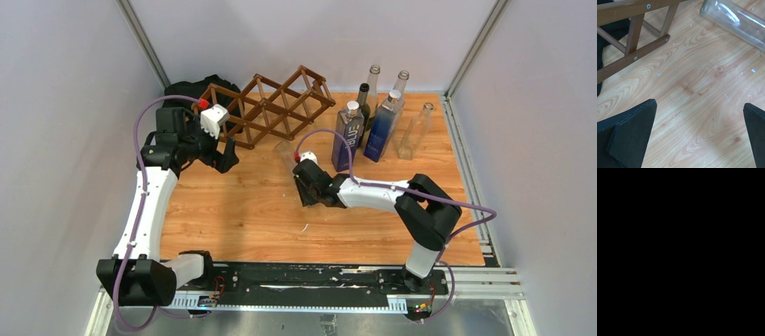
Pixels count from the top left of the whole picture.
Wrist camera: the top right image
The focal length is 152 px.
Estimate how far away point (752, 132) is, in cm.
12.3
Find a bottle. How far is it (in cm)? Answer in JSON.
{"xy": [745, 26], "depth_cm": 37.3}
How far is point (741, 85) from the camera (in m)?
0.372
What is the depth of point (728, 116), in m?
0.367
